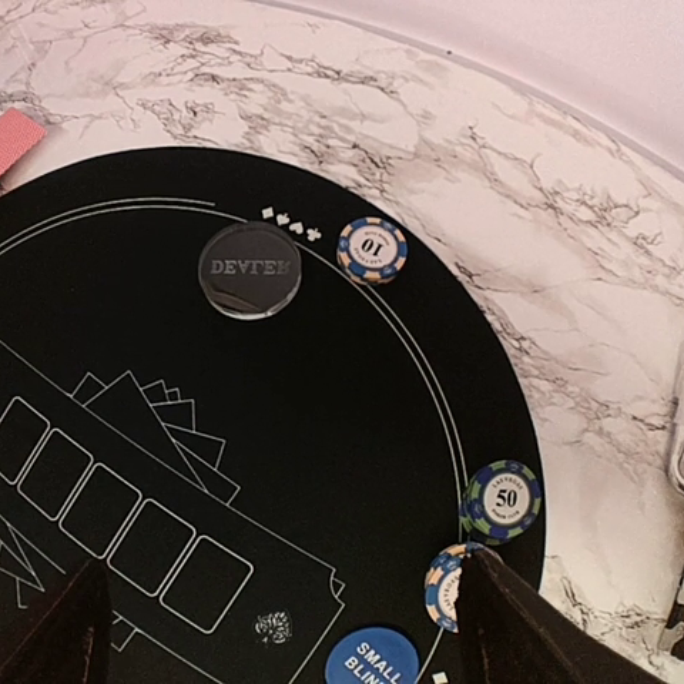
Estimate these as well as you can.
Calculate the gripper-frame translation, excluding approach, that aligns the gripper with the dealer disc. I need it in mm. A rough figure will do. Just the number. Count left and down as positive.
(18, -1)
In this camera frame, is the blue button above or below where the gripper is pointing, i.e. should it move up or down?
down
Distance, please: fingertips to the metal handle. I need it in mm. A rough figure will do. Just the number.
284
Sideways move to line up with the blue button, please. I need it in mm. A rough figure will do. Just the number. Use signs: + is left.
-46
